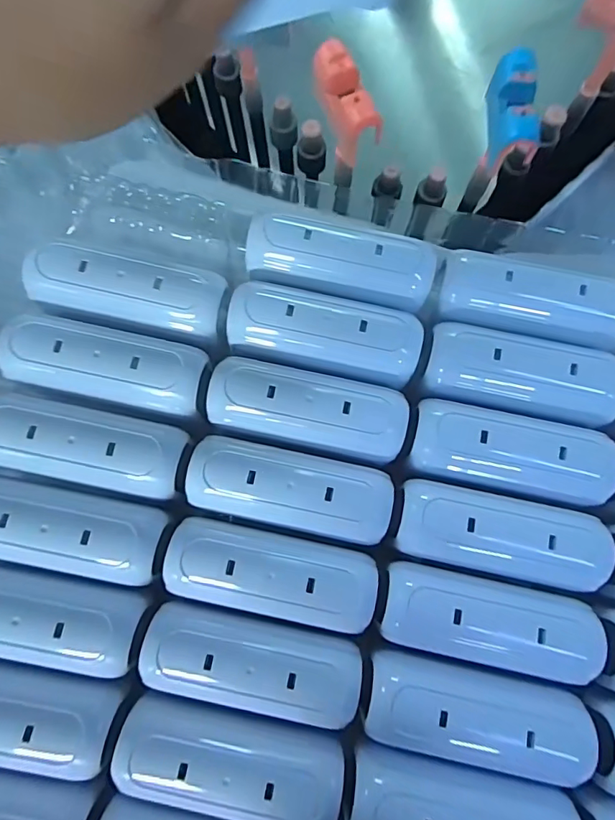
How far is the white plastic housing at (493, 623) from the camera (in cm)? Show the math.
Endpoints: (387, 600), (608, 650)
Actual span ≈ 8.2 cm
Apparent span = √((608 - 387)² + (650 - 600)²) = 227 px
Focal length ≈ 490 px
Distance = focal length × actual span / apparent span = 490 × 8.2 / 227 = 17.7 cm
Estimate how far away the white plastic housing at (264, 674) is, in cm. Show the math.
Endpoints: (142, 643), (360, 692)
Actual span ≈ 7.7 cm
Apparent span = √((360 - 142)² + (692 - 643)²) = 223 px
Distance = focal length × actual span / apparent span = 490 × 7.7 / 223 = 16.9 cm
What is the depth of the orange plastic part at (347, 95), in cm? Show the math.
Endpoints: (319, 46), (354, 165)
Actual span ≈ 8.7 cm
Apparent span = √((354 - 319)² + (165 - 46)²) = 124 px
Distance = focal length × actual span / apparent span = 490 × 8.7 / 124 = 34.4 cm
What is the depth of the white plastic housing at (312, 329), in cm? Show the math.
Endpoints: (227, 312), (420, 355)
Actual span ≈ 7.7 cm
Apparent span = √((420 - 227)² + (355 - 312)²) = 198 px
Distance = focal length × actual span / apparent span = 490 × 7.7 / 198 = 19.1 cm
